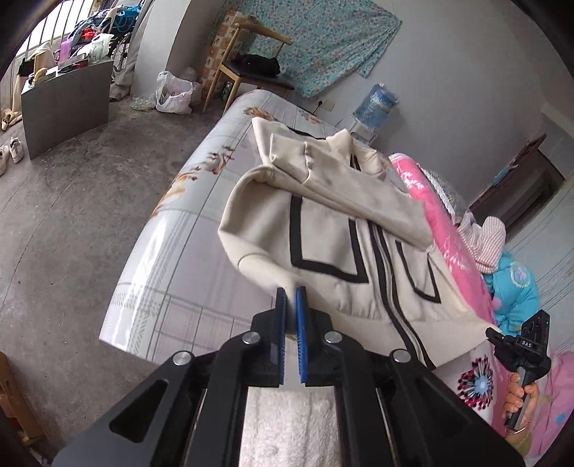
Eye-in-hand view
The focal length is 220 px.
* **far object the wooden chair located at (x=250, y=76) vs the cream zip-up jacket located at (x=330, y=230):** the wooden chair
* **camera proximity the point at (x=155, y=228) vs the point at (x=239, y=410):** the point at (x=239, y=410)
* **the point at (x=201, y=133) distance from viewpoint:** 1119 mm
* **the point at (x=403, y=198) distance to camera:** 513 mm
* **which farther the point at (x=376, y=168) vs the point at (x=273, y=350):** the point at (x=376, y=168)
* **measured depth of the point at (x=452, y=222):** 689 mm
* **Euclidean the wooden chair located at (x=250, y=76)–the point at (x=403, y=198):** 1026 mm
